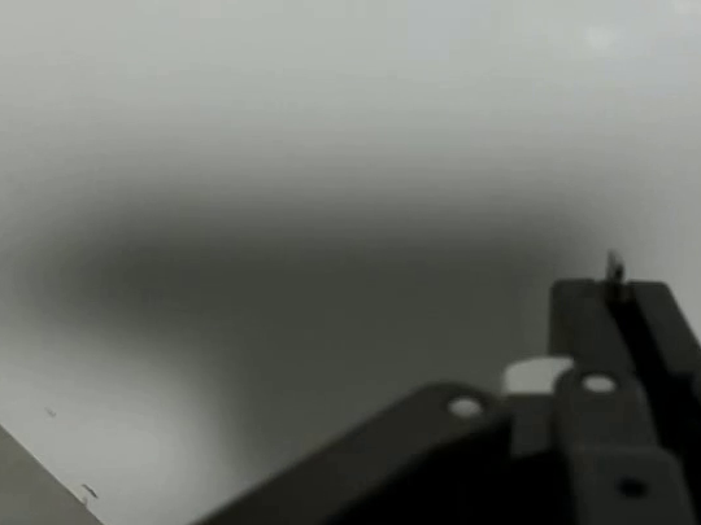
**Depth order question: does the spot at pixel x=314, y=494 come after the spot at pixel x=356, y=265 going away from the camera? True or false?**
False.

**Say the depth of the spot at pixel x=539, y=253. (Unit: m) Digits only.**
0.270

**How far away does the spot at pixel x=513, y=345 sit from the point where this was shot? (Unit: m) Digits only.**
0.288

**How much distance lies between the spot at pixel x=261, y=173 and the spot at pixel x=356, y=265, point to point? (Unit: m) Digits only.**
0.039

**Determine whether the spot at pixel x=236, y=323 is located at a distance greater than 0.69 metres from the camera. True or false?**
False.

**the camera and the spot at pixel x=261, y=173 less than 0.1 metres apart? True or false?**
False.

